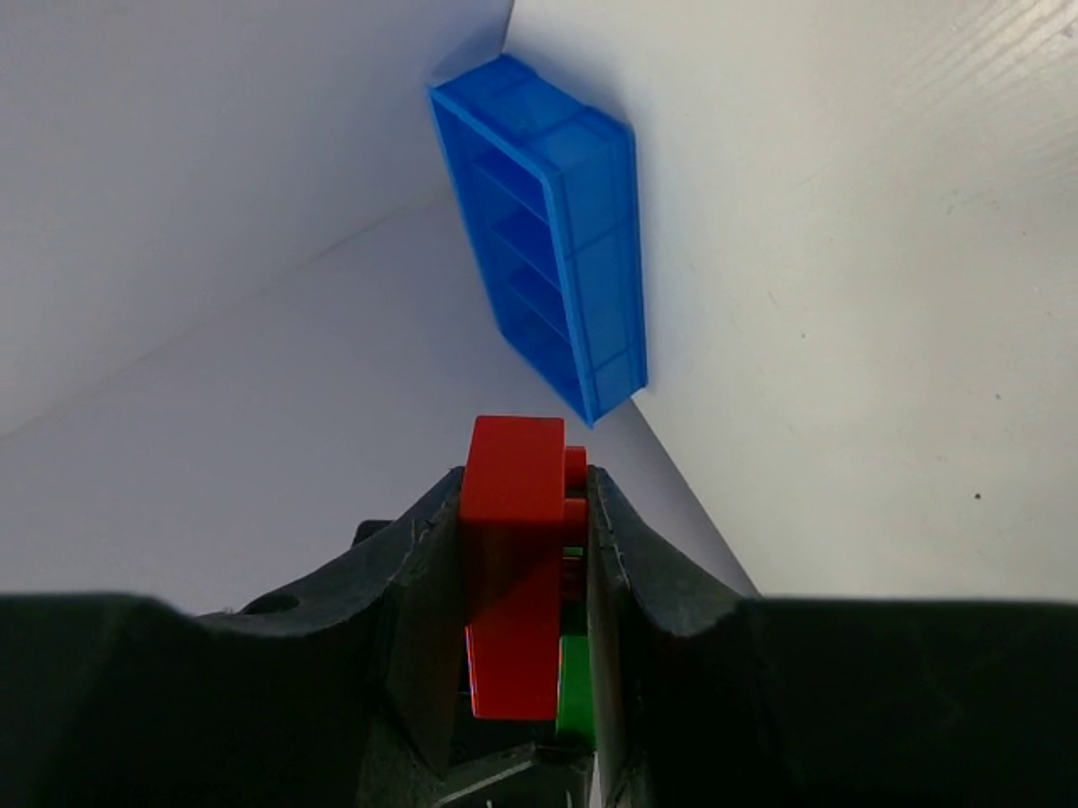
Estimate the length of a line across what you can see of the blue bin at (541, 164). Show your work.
True span ~ 36.3 cm
Edge pixels: (510, 55), (618, 402)
Span in pixels = sqrt((618 - 510)**2 + (402 - 55)**2) = 363 px
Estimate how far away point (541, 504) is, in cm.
12.1
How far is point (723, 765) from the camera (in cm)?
3.7
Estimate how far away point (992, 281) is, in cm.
31.8
